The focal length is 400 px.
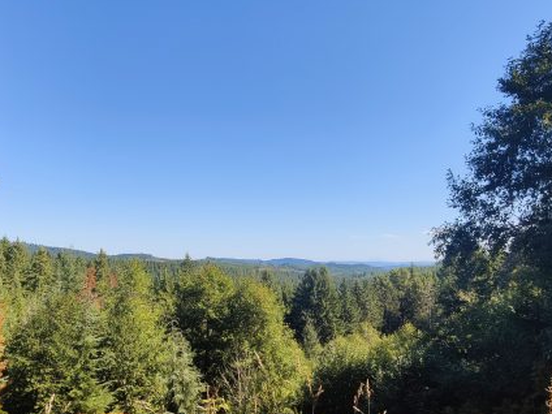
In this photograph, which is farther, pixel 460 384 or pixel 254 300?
pixel 254 300

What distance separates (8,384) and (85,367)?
2690 mm

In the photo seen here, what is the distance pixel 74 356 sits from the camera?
1458 centimetres

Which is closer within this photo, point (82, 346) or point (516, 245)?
point (516, 245)

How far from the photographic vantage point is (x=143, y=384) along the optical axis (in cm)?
1732

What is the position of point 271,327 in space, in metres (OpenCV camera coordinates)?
(-0.33, 7.87, 25.36)

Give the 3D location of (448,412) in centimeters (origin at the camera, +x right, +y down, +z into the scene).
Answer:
(419, 503, 955)

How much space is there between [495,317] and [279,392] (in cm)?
1141

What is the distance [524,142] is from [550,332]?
5.40m

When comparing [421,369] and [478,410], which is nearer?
[478,410]

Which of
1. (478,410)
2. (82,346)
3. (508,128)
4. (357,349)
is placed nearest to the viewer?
(478,410)

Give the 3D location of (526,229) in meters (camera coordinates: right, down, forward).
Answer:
(7.11, 0.71, 11.63)

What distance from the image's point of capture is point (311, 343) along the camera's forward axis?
43.4 m

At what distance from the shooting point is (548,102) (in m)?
11.4

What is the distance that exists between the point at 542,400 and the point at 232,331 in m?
19.7

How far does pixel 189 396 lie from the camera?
57.0 ft

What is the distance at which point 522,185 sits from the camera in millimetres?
11510

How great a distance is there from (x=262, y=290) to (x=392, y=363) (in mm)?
13988

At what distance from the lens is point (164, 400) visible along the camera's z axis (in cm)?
1715

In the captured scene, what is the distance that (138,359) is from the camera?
58.1 ft

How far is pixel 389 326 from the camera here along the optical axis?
224 ft

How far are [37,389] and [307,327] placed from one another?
37481 mm

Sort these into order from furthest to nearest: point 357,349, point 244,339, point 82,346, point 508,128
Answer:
point 244,339 > point 357,349 > point 82,346 > point 508,128
